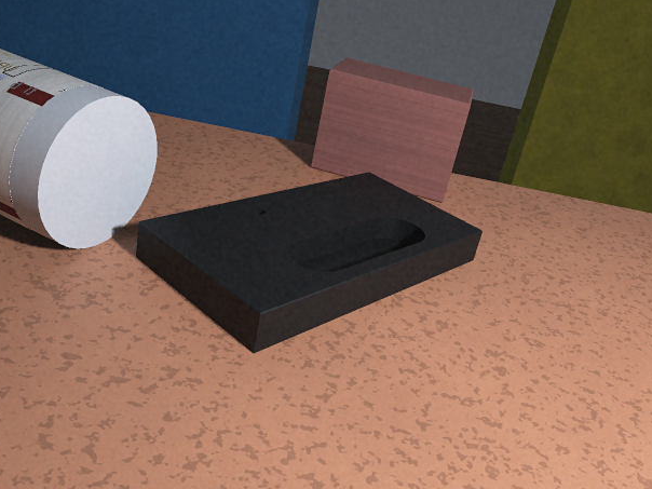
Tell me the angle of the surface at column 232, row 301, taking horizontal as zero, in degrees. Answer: ~89 deg
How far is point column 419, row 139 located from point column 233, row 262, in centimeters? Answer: ~17.5 centimeters
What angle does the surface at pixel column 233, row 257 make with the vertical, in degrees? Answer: ~90 deg
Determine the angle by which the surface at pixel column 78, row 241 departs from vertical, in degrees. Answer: ~0 deg
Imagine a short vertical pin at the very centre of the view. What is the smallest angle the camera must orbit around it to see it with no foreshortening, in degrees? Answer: ~27 deg
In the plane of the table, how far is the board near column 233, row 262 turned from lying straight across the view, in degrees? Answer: ~45 deg
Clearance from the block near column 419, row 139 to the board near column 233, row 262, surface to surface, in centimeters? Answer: ~2.6 centimeters
